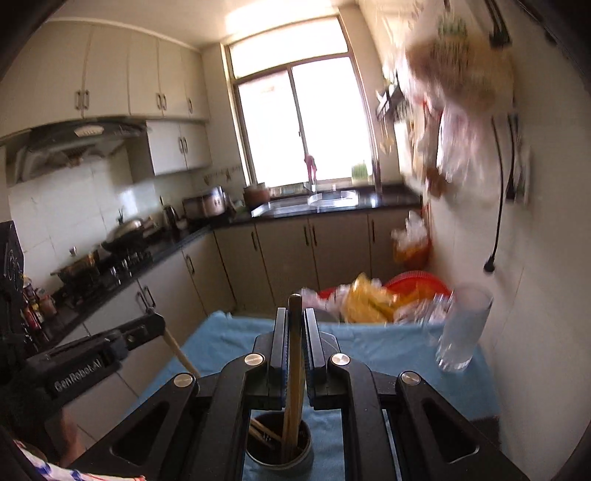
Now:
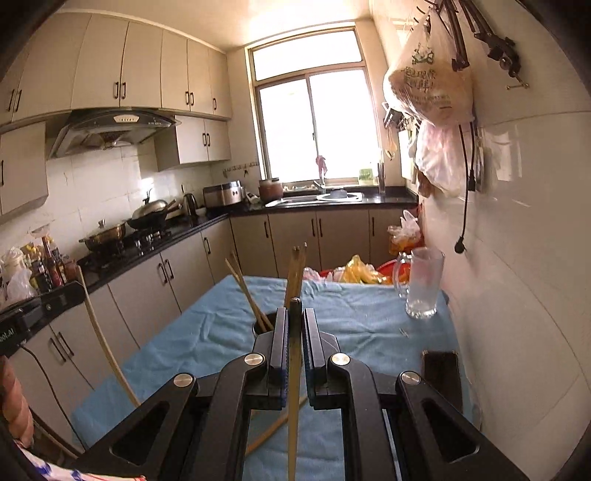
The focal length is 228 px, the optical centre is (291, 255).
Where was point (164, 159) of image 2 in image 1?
[138, 170]
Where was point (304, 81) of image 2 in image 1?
[286, 75]
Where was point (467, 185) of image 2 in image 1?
[503, 194]
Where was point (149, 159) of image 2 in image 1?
[122, 171]
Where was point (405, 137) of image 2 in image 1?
[402, 129]
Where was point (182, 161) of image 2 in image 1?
[157, 172]
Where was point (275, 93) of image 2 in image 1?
[255, 89]
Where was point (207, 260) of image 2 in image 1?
[192, 280]
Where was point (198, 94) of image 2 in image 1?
[171, 96]
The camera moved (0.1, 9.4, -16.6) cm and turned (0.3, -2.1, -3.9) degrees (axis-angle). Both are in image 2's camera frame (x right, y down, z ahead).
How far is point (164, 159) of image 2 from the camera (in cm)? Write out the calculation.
Match in image 1: (138, 170)
Lens distortion: too large to triangulate
Depth by eye ≈ 155.2 cm
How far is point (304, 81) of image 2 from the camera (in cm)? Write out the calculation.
Match in image 1: (286, 75)
Lens distortion: too large to triangulate
Depth by eye ≈ 171.9 cm
